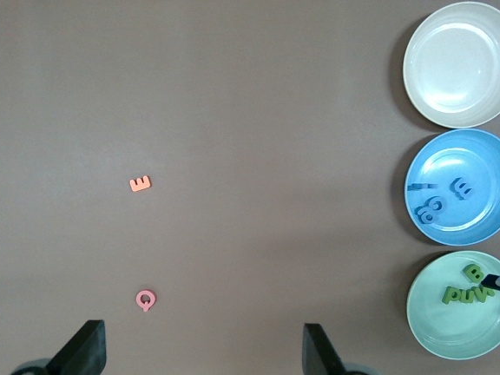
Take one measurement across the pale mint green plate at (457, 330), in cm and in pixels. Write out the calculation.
Physical size ≈ 19.5 cm
Edge pixels: (453, 253), (453, 358)
Size in pixels = 358 - 253 = 105 px
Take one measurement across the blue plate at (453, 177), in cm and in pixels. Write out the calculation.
Physical size ≈ 19.4 cm
Edge pixels: (452, 130), (452, 245)
Size in pixels = 245 - 130 = 115 px
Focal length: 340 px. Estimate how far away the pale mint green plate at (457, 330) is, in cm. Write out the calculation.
Depth = focal length * physical size / size in pixels = 340 * 19.5 / 105 = 63.1 cm
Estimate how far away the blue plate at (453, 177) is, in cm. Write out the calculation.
Depth = focal length * physical size / size in pixels = 340 * 19.4 / 115 = 57.4 cm
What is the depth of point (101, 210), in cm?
58.2
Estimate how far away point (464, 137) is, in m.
0.56
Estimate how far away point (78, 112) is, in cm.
56.4
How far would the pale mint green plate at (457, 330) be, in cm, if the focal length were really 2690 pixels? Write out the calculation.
Depth = focal length * physical size / size in pixels = 2690 * 19.5 / 105 = 499.6 cm
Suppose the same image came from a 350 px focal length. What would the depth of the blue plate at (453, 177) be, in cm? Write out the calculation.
Depth = focal length * physical size / size in pixels = 350 * 19.4 / 115 = 59.0 cm
